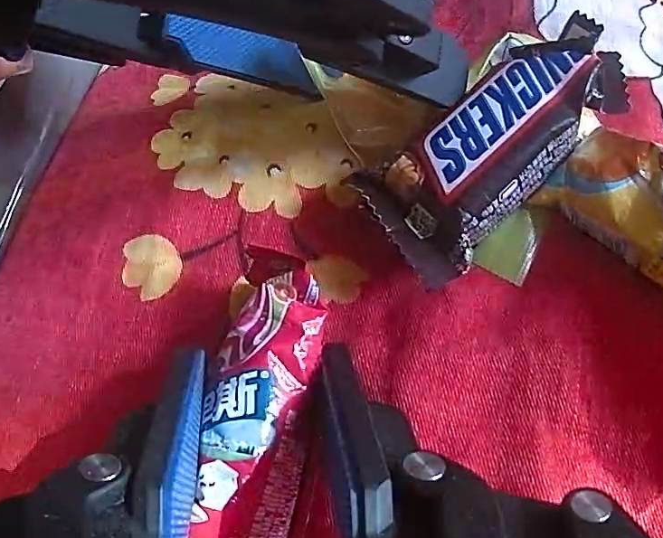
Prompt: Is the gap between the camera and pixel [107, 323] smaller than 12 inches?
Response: Yes

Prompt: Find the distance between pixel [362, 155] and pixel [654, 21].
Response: 4.5 inches

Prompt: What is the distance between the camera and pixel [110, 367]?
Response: 5.4 inches

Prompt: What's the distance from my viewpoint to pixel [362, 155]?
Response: 5.8 inches

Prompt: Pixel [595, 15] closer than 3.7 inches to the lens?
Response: No

